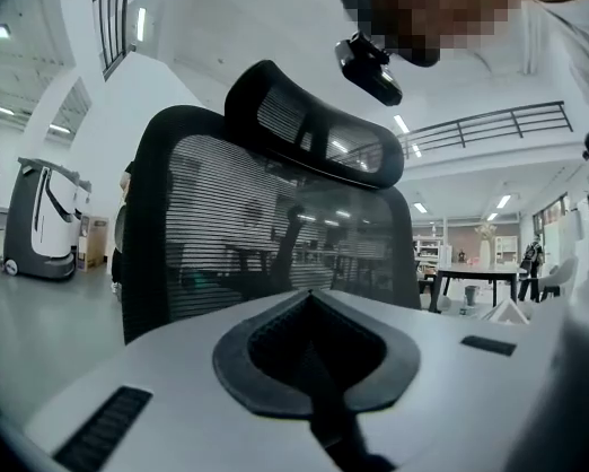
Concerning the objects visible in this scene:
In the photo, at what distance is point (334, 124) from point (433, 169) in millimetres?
3612

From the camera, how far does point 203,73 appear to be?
3.543 metres

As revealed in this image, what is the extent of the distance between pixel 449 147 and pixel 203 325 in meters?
4.239

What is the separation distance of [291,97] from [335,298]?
0.921 ft

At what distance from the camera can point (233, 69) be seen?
346.0 centimetres

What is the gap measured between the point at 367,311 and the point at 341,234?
0.674 feet

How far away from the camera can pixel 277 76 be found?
0.183 m

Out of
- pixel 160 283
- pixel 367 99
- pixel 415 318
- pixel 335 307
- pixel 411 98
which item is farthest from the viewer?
pixel 367 99

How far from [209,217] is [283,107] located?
19.0 centimetres

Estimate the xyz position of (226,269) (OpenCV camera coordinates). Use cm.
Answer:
(-7.8, 3.9, 19.0)

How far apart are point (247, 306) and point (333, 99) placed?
5701 mm

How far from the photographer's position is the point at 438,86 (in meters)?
2.079

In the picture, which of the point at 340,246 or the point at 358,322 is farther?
the point at 340,246

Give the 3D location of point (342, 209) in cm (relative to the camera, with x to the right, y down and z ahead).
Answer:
(8.4, -4.6, 28.5)

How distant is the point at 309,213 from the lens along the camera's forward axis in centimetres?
25.6

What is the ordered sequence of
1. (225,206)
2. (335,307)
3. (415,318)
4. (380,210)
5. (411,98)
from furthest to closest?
(411,98) > (380,210) > (225,206) > (335,307) > (415,318)

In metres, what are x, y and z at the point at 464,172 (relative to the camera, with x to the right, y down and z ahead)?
(3.075, -1.054, 2.063)

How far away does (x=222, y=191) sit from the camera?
19.6cm

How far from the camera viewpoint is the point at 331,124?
260 millimetres

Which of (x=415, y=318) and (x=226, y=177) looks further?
(x=226, y=177)

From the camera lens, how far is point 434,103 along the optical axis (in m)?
2.371

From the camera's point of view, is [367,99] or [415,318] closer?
[415,318]

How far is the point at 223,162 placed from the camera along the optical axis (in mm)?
197
